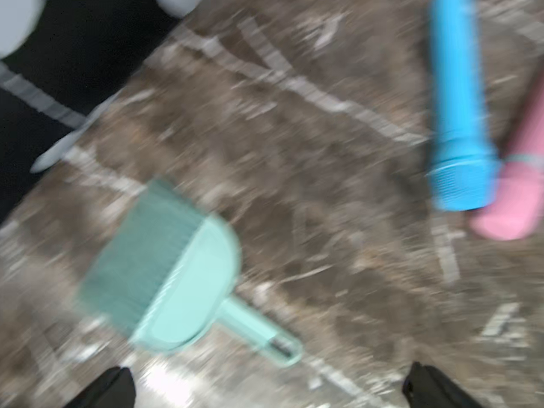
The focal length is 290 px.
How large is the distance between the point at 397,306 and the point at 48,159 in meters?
0.379

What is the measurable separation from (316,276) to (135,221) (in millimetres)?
177

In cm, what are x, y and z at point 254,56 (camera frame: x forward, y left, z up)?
(31.2, 1.9, 14.6)

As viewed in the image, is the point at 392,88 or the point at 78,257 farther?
the point at 392,88

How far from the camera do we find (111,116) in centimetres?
29.1

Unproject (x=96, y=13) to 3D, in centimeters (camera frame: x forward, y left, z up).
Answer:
(26.8, 16.0, 16.2)

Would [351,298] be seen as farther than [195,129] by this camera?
No

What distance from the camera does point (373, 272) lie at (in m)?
0.271

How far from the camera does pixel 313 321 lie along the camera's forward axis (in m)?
0.260

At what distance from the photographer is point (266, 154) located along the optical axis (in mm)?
291

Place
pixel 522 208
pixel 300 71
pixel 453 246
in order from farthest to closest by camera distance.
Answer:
pixel 300 71 > pixel 453 246 > pixel 522 208

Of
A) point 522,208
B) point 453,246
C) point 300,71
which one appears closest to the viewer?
point 522,208

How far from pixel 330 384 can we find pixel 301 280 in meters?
0.088

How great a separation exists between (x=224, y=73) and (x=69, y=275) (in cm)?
23.6

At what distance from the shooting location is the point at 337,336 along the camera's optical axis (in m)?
0.258

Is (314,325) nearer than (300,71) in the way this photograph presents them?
Yes

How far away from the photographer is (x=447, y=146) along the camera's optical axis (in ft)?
0.869

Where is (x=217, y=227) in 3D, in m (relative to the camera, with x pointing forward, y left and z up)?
(0.269, 0.051, -0.021)

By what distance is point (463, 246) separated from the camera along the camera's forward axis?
28.0 centimetres

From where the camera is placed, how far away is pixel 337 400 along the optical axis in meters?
0.247

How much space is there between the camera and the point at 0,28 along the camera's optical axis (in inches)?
8.49

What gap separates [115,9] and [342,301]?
33.7cm

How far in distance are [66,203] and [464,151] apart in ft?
1.198
